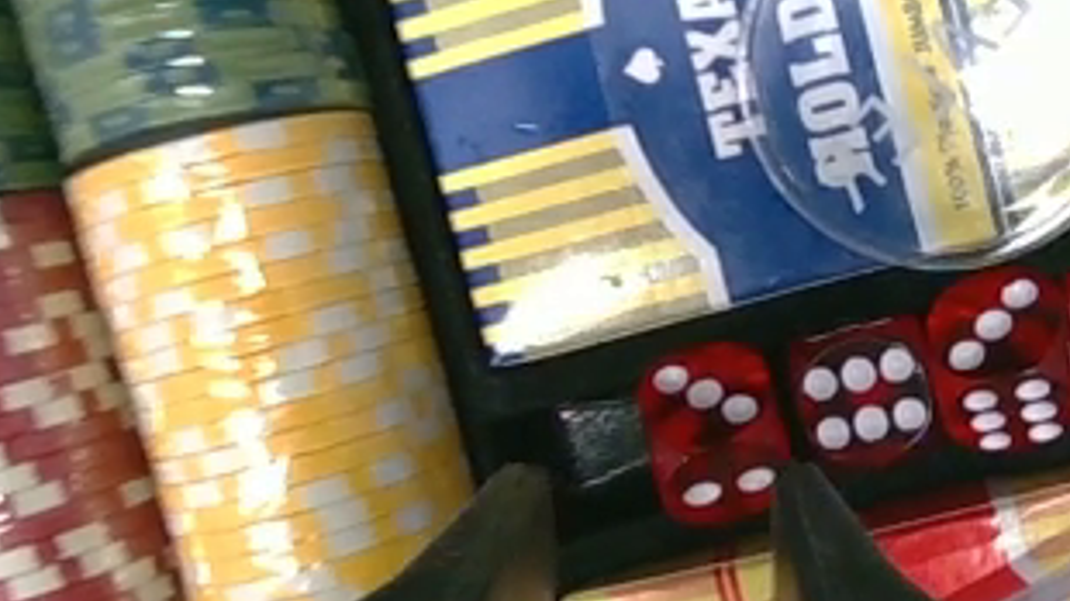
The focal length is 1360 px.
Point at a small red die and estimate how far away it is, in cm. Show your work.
Pixel: (719, 443)
Endpoints: (691, 352), (737, 518)
Span in the image = sqrt((737 - 691)^2 + (518 - 352)^2) = 172 px
True span: about 2.3 cm
Depth = focal length * true span / span in the image = 1360 * 2.3 / 172 = 18.2 cm
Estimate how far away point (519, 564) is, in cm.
12.0
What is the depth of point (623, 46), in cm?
17.2
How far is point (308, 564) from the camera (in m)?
0.165
